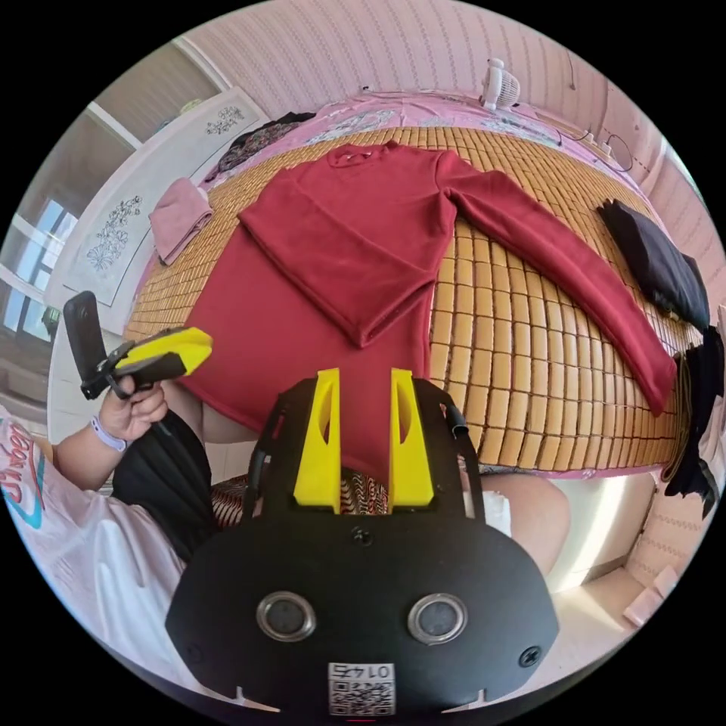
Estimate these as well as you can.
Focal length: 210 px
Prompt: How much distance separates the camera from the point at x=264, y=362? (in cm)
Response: 26.3cm

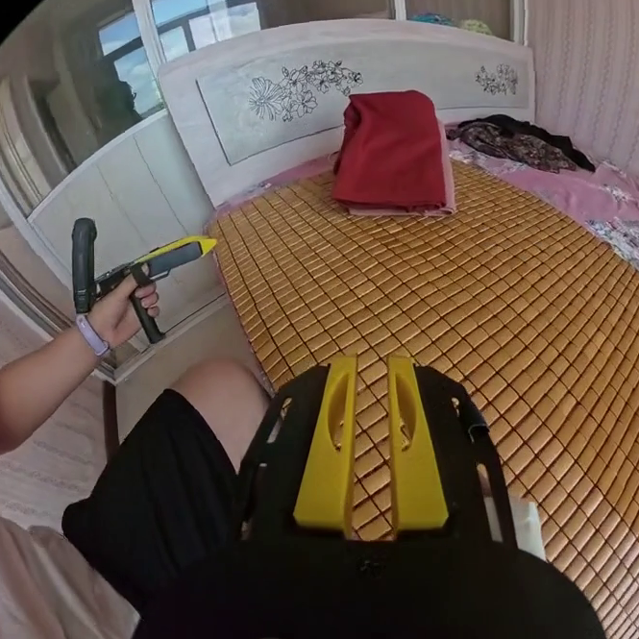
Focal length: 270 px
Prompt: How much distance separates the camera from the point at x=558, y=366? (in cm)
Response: 28.6cm

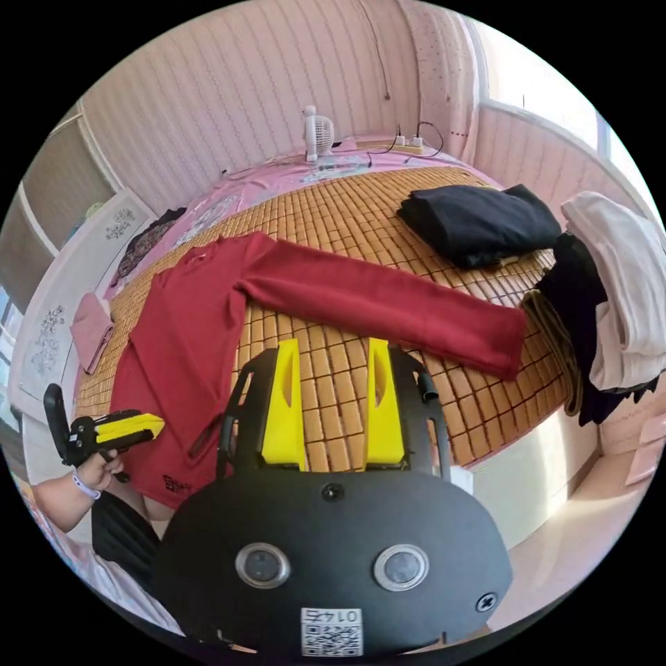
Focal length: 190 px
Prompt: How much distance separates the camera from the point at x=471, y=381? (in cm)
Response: 20.3cm

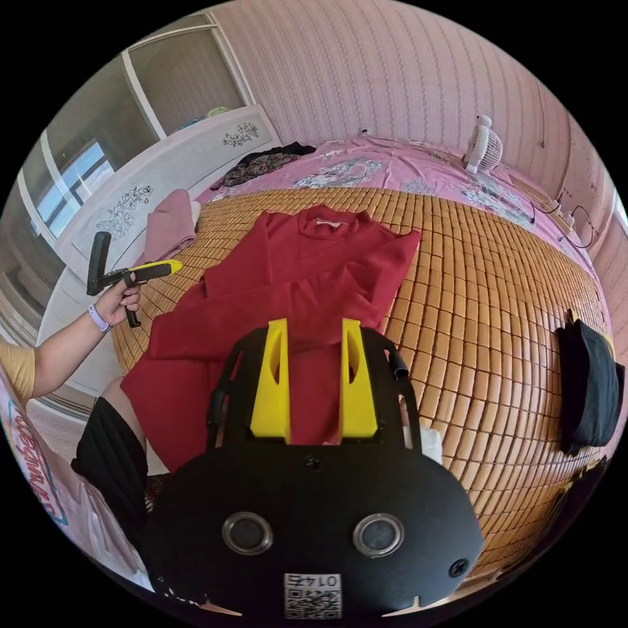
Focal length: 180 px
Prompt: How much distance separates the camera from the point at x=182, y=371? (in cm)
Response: 26.4cm

